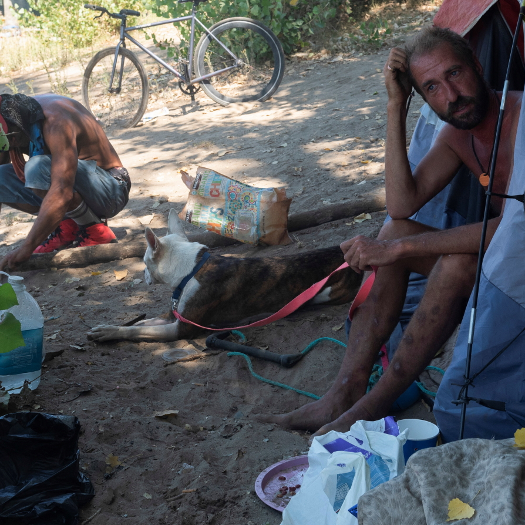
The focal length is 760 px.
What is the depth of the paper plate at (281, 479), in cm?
243.6
